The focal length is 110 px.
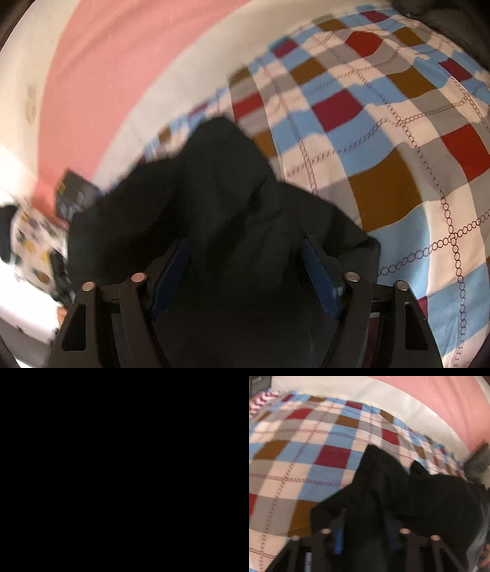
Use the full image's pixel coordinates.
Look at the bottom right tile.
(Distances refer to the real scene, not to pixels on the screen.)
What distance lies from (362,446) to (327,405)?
8.40 inches

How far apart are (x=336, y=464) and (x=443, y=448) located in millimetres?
704

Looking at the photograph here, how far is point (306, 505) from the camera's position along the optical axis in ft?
0.483

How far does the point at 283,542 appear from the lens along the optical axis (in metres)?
0.093

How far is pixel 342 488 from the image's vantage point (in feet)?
0.639

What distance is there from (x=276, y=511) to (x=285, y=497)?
30 mm

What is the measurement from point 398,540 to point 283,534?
0.161 metres

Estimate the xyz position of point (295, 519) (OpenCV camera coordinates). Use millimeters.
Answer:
(-115, 69, 125)

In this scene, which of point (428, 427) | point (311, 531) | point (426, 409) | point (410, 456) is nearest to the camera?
point (311, 531)

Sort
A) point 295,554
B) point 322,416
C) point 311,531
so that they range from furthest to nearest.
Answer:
point 322,416
point 311,531
point 295,554

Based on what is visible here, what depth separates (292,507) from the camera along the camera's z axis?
132 millimetres

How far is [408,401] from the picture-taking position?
0.394m

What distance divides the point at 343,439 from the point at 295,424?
0.143 meters

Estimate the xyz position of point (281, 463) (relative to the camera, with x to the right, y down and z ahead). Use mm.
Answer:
(-174, -25, 157)

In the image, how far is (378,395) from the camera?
14.89 inches

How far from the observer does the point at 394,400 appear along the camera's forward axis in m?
0.397

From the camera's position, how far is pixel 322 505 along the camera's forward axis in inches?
6.18

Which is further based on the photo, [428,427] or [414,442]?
[428,427]

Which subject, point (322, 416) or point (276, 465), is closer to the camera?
point (276, 465)

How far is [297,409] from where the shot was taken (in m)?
0.234

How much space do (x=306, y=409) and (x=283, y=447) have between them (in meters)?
0.167

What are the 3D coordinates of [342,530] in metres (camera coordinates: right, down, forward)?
(-0.024, 0.049, 0.080)

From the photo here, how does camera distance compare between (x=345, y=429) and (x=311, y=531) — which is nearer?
(x=311, y=531)
